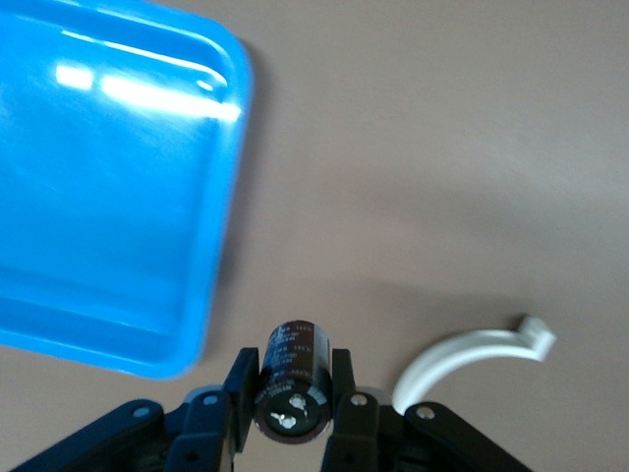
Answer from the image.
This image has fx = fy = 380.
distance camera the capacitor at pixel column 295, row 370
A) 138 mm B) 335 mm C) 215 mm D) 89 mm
A
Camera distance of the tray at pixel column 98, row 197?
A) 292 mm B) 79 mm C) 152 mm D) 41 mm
A
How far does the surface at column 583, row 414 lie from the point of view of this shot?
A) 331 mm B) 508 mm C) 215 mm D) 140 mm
A
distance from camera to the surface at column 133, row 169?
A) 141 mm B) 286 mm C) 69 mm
B
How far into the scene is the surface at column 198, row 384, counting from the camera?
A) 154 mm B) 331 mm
B
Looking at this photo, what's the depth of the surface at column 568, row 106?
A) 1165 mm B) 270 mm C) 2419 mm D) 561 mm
B
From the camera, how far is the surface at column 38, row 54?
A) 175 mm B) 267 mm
B
